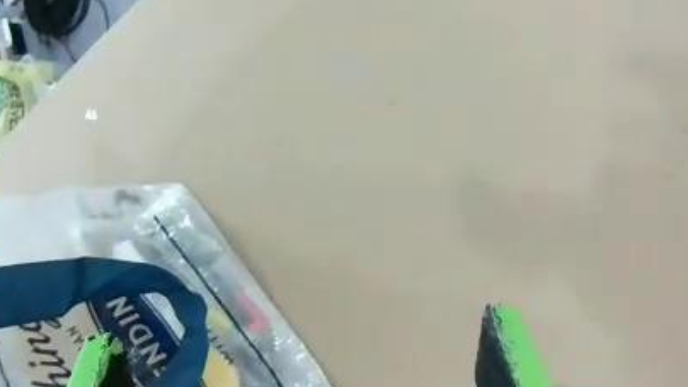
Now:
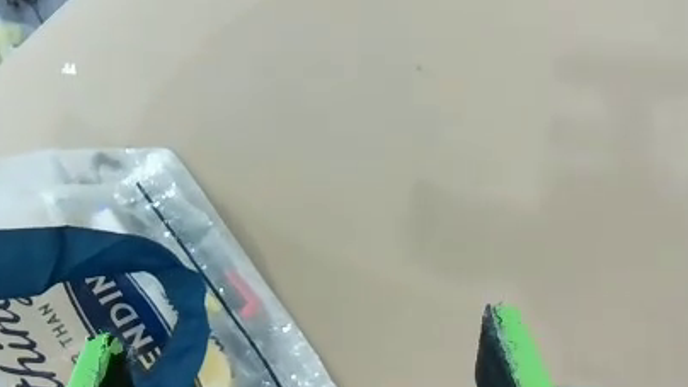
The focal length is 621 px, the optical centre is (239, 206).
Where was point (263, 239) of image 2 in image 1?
[269, 261]
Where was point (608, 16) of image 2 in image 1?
[562, 40]
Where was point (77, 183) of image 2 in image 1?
[100, 217]
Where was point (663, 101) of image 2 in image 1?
[615, 116]
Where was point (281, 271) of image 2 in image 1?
[286, 290]
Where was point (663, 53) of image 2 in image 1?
[614, 71]
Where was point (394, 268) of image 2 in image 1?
[383, 283]
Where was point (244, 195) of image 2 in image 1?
[251, 222]
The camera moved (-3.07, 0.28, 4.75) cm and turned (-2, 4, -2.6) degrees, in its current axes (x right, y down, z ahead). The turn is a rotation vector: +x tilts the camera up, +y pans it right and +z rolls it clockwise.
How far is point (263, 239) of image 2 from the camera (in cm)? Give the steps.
Same point in image 1: (269, 261)
Lens distortion: small
Without the rotation = (269, 261) rotated by (2, -4, 2.6) degrees = (224, 239)
Parallax in x = 224 - 263 = -39 px
Pixels from centre = 224 - 239 = -15 px
Depth = (focal length * move right - pixels from centre * move ahead) / parallax = (621 * (-3.07) - (-15) * 4.75) / (-39) = (-1906.47 - (-71.25)) / (-39) = -1835.22 / (-39) = 47.1 cm
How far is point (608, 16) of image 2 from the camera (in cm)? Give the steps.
Same point in image 1: (562, 40)
Lens distortion: too large to triangulate
Depth: about 29.8 cm
